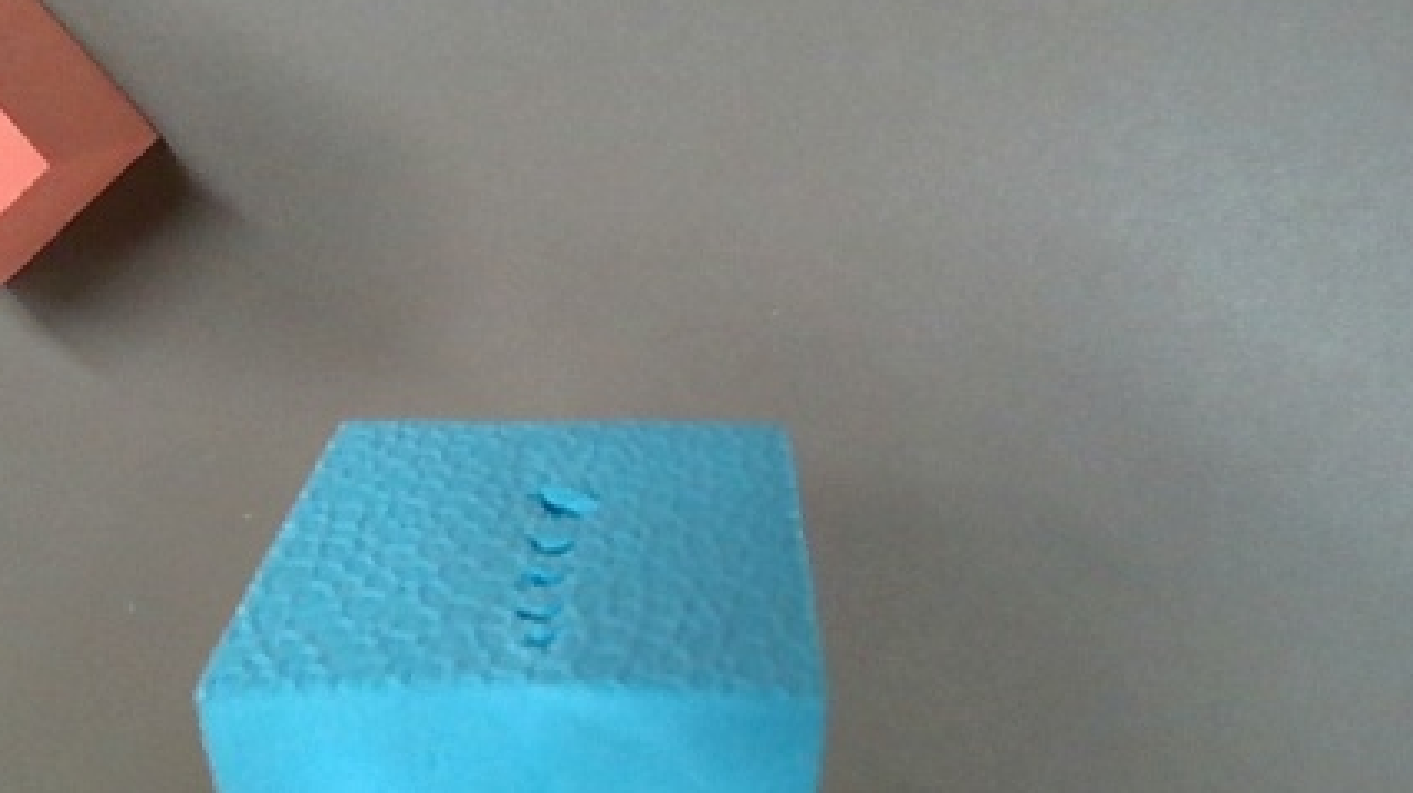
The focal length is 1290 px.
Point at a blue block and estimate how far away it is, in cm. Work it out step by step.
Location: (515, 698)
Edges: (217, 788), (817, 788)
Size in the image = 817 − 217 = 600 px
True size ≈ 5.6 cm
Distance = focal length × true size / size in the image = 1290 × 5.6 / 600 = 12.0 cm
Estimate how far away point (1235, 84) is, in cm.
30.3
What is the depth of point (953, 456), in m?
0.333
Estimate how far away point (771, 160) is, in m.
0.313
